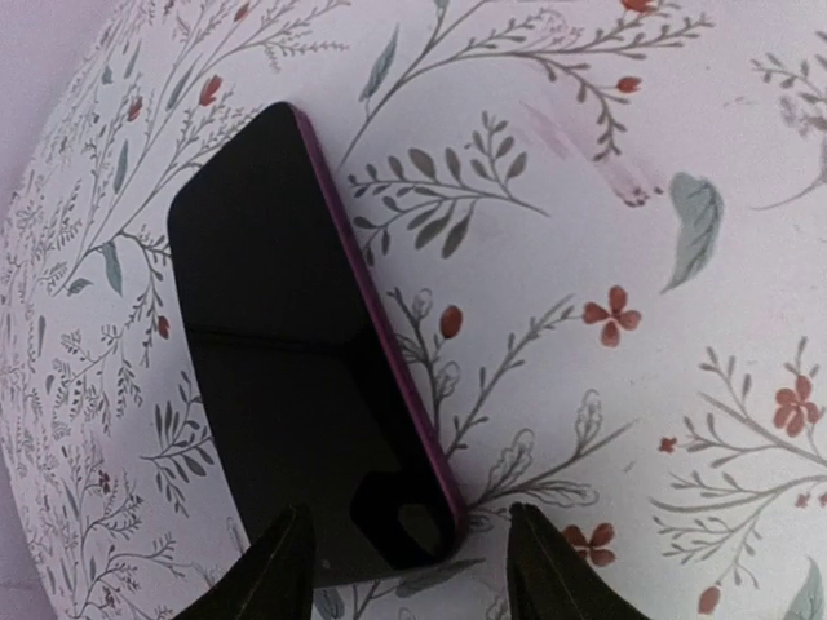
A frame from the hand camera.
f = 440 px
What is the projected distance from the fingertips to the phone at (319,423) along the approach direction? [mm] The phone at (319,423) is 26 millimetres ahead.
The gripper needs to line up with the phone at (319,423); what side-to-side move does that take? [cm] It comes to 2.4 centimetres to the left.
